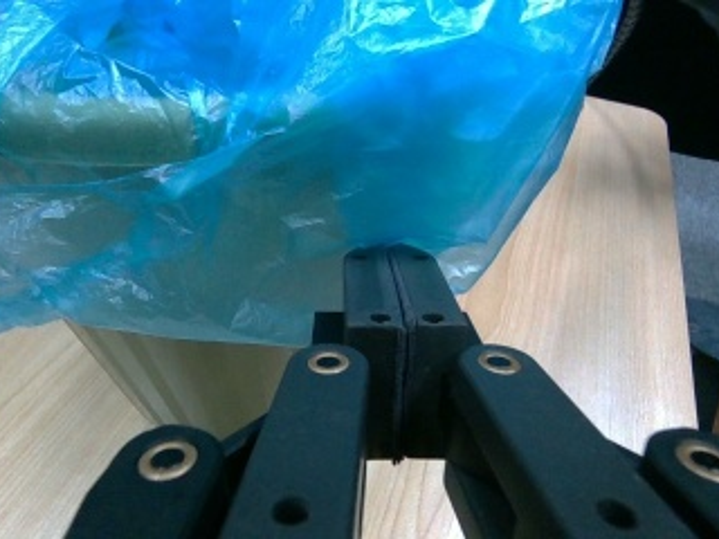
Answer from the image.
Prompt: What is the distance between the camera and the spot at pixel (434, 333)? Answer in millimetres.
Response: 80 millimetres.

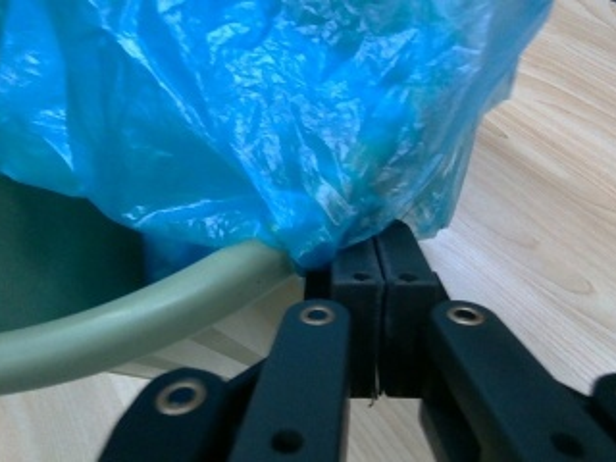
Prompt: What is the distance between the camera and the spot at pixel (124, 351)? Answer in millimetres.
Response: 81 millimetres.

